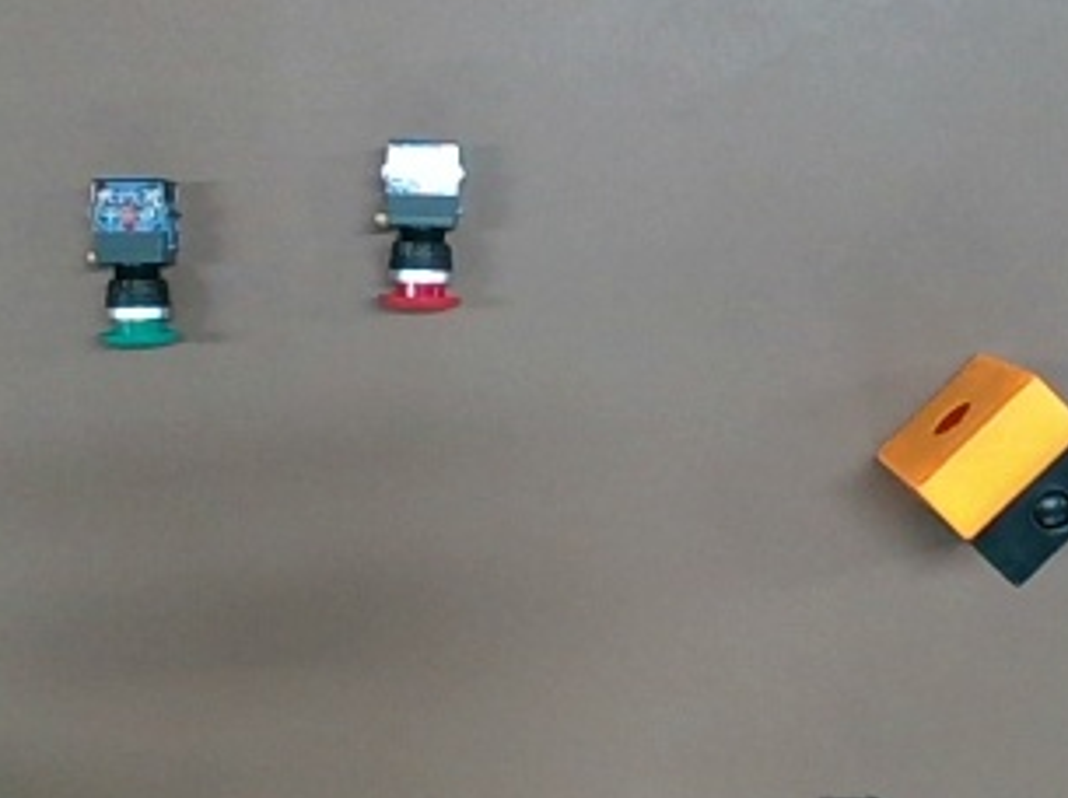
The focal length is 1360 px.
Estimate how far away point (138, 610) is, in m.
0.678
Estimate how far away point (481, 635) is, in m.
0.678
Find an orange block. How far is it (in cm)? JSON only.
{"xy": [996, 432], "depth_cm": 58.5}
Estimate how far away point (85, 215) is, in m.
0.654
